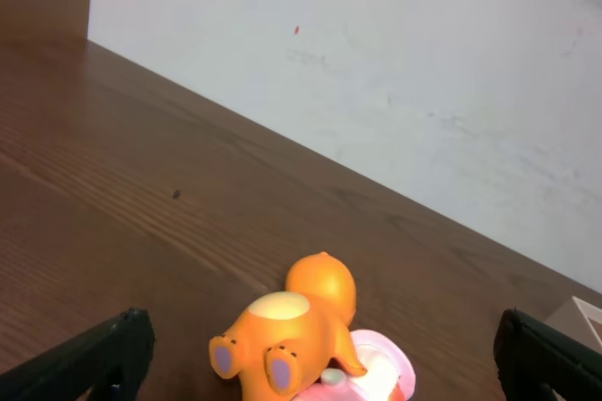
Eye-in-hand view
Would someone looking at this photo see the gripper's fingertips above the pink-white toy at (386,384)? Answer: Yes.
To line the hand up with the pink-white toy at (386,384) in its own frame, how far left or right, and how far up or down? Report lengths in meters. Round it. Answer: The gripper should go 0.05 meters to the right and 0.14 meters down.
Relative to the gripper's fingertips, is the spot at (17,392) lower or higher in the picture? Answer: The spot at (17,392) is lower in the picture.
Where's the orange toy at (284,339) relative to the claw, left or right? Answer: For the orange toy at (284,339), it's left.
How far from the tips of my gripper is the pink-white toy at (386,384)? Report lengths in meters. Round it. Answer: 0.17 meters away.
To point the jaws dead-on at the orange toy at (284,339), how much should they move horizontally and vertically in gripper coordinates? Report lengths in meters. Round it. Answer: In the gripper frame, pointing the fingers straight at the orange toy at (284,339) calls for a shift of 0.02 meters to the left and 0.09 meters down.
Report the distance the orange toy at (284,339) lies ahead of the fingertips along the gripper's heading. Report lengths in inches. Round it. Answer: Estimated 3 inches.
